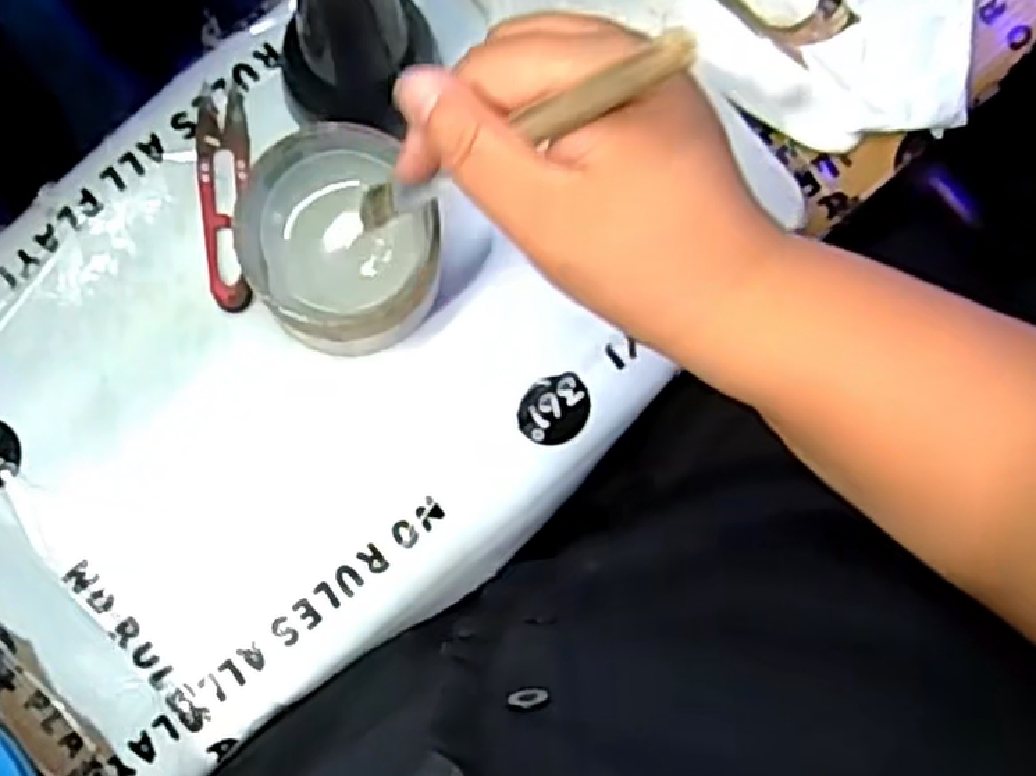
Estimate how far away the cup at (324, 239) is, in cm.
42.8
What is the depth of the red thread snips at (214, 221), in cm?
45.2
